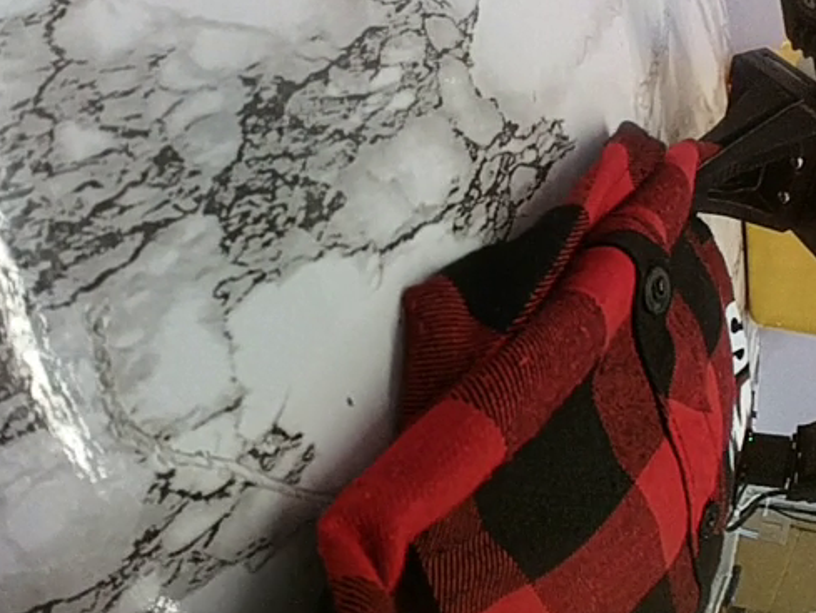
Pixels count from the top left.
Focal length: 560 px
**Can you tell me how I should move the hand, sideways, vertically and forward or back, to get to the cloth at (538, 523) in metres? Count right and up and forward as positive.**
[+0.03, +0.00, +0.01]

